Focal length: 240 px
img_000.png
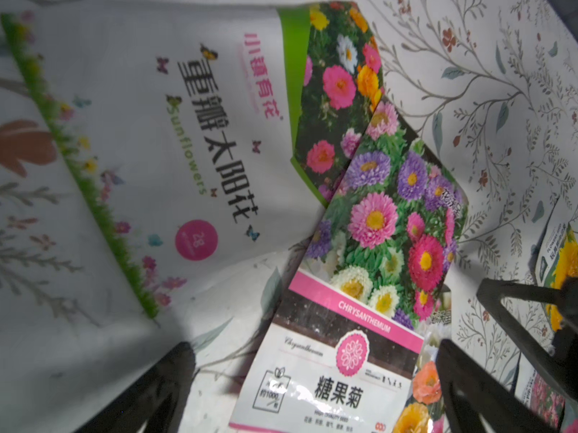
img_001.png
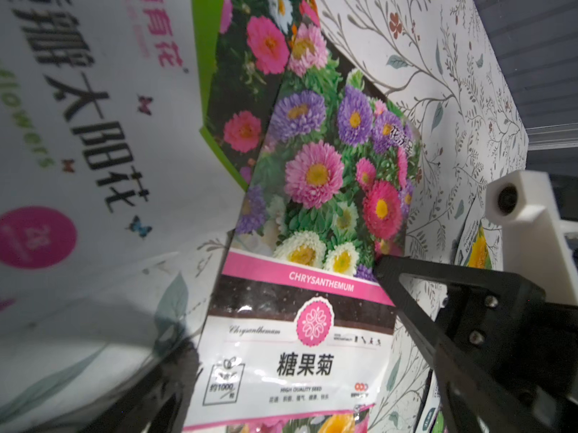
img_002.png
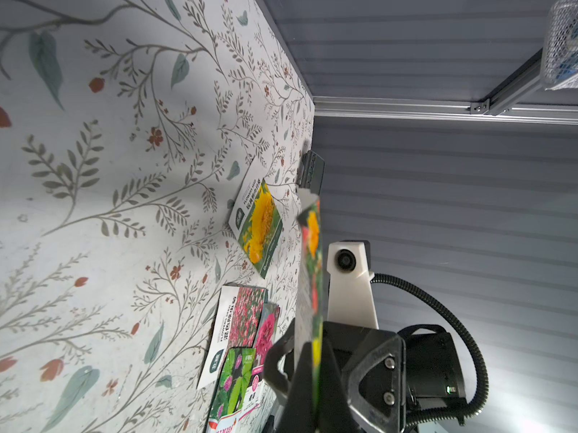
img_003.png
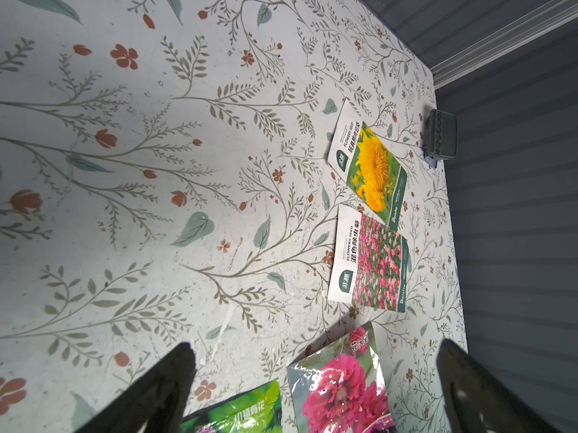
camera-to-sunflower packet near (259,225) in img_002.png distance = 39.8 centimetres
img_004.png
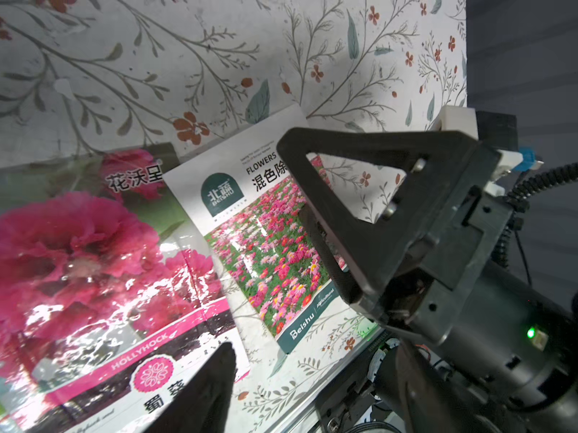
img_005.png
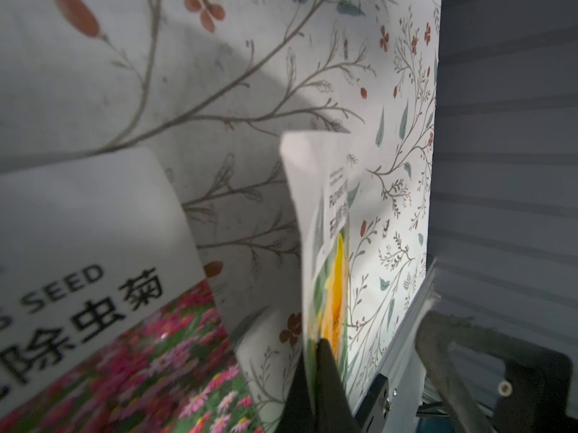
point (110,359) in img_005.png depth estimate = 7.2 centimetres
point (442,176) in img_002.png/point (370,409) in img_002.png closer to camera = Point (370,409) in img_002.png
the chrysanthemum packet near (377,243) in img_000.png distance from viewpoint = 14.3 centimetres
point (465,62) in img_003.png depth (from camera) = 55.8 centimetres
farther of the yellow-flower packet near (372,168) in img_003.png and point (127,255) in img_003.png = The yellow-flower packet near (372,168) in img_003.png
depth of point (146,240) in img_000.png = 10.0 centimetres
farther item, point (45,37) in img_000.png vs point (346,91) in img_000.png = Point (346,91) in img_000.png
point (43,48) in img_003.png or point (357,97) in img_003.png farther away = Point (357,97) in img_003.png
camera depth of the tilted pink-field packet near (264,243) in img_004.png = 19.5 centimetres
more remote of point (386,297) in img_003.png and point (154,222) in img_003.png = Point (386,297) in img_003.png
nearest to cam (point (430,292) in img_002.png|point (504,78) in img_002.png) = Point (504,78) in img_002.png
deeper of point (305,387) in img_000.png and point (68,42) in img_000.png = Point (305,387) in img_000.png
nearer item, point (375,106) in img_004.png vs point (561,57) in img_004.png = Point (375,106) in img_004.png
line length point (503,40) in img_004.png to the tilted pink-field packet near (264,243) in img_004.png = 43.0 centimetres
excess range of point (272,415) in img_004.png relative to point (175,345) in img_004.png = 5.4 centimetres
